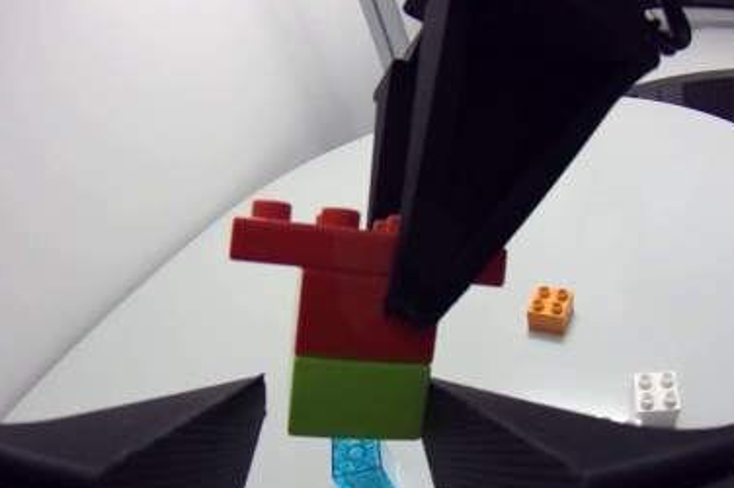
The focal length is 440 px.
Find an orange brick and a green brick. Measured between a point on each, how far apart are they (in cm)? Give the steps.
Orange brick: pixel (549, 305), depth ≈ 31.7 cm
Green brick: pixel (360, 399), depth ≈ 9.6 cm
Offset in the image plane ≈ 16.1 cm
Depth offset = 31.7 − 9.6 = 22.1 cm
Distance = √(offset in the image plane² + depth offset²) = √(16.1² + 22.1²) = 27.3 cm
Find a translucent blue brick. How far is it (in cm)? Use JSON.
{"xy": [360, 475], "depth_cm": 24.2}
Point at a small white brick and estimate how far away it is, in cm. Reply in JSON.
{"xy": [654, 383], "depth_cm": 22.2}
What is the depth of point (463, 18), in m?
0.07
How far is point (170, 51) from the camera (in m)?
0.69
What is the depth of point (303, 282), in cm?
9.4
